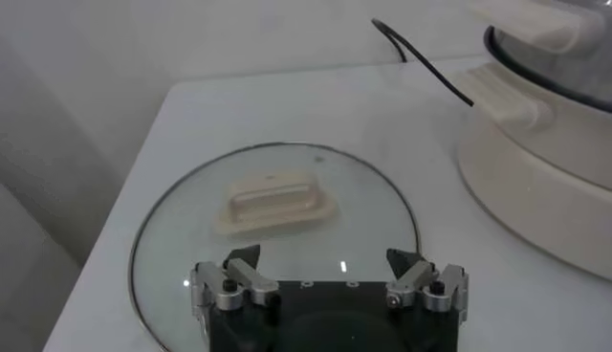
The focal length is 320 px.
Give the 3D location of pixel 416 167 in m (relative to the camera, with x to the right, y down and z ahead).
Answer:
(0.132, -0.012, 0.383)

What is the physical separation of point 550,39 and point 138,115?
0.64m

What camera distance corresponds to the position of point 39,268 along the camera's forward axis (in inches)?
22.53

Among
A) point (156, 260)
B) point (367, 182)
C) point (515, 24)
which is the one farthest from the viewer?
point (367, 182)

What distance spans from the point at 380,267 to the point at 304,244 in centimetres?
7.3

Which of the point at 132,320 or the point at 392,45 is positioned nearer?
the point at 132,320

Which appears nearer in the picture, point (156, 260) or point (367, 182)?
point (156, 260)

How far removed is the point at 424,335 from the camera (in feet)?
0.43

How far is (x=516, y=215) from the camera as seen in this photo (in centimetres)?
29.2

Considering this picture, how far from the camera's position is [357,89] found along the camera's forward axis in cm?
52.6

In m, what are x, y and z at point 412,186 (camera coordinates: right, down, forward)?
(0.121, 0.010, 0.362)

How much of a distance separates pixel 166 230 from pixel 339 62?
438 millimetres

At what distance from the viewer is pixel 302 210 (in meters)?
0.29

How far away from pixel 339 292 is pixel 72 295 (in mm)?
270

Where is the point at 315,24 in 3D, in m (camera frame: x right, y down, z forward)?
(0.013, -0.267, 0.547)

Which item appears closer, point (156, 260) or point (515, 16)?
point (515, 16)

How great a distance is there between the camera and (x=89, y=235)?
0.81m

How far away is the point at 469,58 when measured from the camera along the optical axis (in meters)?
0.61

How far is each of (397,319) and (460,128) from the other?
14.53 inches

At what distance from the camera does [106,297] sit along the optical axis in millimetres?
280

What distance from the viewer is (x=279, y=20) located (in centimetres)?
53.6

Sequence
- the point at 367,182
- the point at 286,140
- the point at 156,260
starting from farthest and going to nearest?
the point at 286,140
the point at 367,182
the point at 156,260

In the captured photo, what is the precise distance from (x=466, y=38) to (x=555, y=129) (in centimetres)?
45.2
